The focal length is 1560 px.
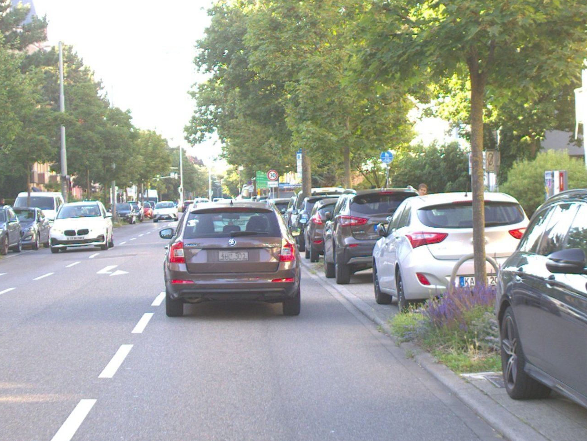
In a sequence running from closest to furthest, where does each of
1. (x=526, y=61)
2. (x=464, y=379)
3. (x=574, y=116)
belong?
(x=464, y=379), (x=526, y=61), (x=574, y=116)

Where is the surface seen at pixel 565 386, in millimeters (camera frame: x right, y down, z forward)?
(1770, 1068, 10197)

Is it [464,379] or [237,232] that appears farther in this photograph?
[237,232]

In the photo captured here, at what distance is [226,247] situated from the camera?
18681mm

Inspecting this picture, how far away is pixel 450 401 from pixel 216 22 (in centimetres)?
3882

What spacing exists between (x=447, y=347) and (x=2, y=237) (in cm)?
2955

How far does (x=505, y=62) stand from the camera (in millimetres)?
16119

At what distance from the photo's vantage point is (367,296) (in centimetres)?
2263

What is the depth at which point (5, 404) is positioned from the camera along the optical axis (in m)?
11.5

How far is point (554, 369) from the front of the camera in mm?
10183

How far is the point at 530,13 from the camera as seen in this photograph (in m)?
15.3

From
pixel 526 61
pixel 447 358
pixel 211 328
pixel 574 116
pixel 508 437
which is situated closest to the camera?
pixel 508 437

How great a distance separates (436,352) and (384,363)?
32.1 inches

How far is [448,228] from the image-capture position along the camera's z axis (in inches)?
721

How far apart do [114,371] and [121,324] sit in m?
4.85

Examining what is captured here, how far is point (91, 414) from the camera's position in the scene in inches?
433

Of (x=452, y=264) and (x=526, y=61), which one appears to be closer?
(x=526, y=61)

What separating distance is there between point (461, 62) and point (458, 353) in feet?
10.5

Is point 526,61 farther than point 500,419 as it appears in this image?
Yes

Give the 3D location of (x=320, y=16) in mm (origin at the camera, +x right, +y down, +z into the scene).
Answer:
(561, -4146, 32057)

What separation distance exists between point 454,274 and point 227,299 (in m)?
2.75

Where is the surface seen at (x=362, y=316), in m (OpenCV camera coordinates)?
(0.85, 1.18, 19.40)

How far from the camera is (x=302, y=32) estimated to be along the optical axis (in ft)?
105
